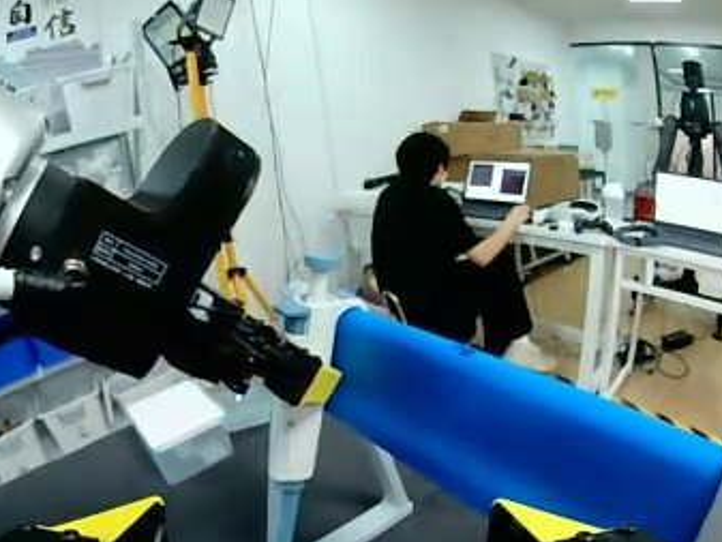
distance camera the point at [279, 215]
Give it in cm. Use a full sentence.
The point at [279, 215] sits 263.9 cm from the camera.
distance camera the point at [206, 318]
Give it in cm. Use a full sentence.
The point at [206, 318] sits 18.0 cm from the camera.
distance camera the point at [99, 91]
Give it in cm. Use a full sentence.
The point at [99, 91] sits 146.0 cm from the camera.
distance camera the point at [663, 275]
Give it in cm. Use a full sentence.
The point at [663, 275] sits 249.8 cm from the camera.
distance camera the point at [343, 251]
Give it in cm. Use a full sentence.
The point at [343, 251] sits 294.0 cm from the camera.
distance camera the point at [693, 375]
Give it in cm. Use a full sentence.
The point at [693, 375] sits 180.5 cm from the camera.
